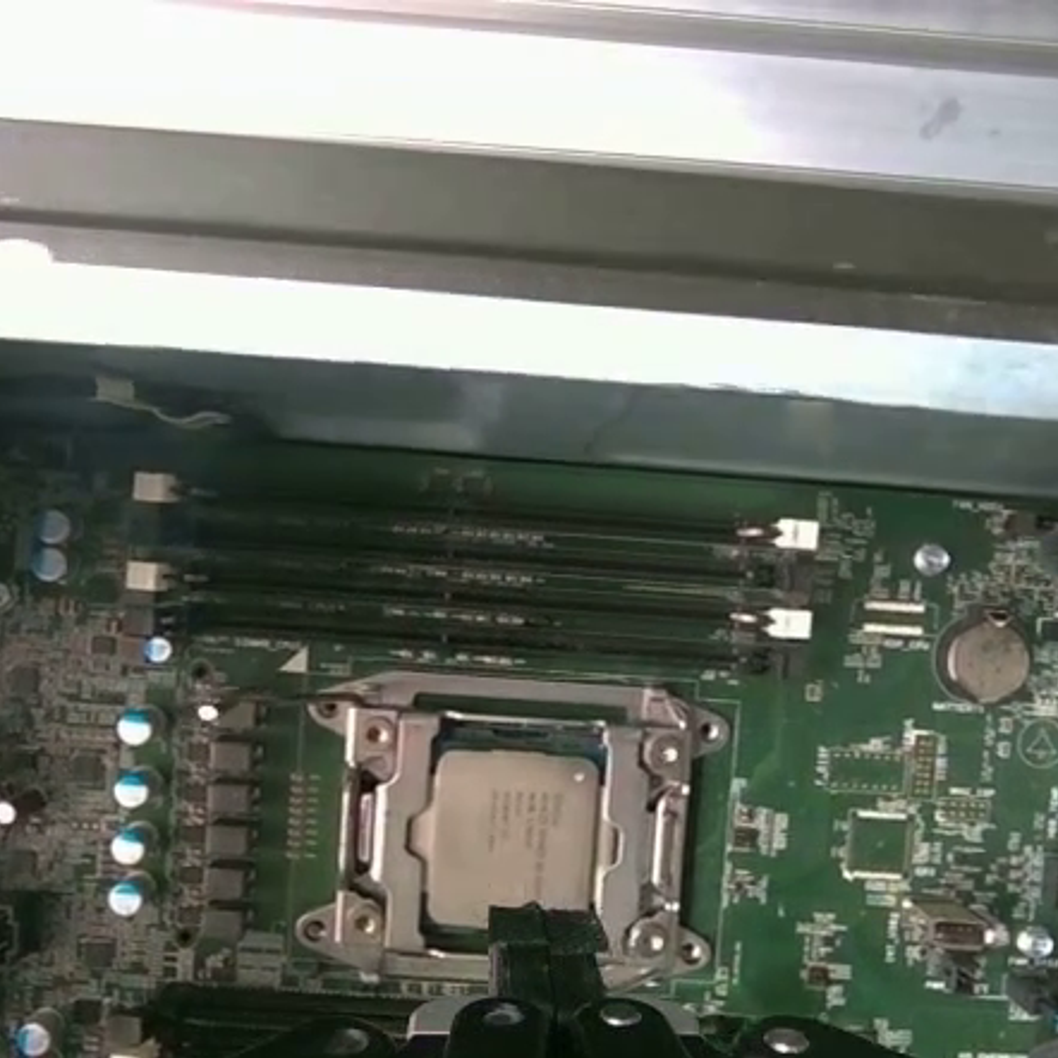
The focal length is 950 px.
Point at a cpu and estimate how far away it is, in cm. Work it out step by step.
Location: (503, 827)
Endpoints: (412, 840), (594, 840)
Span in the image = 594 - 412 = 182 px
Real span: about 4.5 cm
Distance from the camera = focal length * real span / span in the image = 950 * 4.5 / 182 = 23.5 cm
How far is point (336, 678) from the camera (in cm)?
23.8
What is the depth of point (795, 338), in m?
0.09
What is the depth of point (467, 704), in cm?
23.7
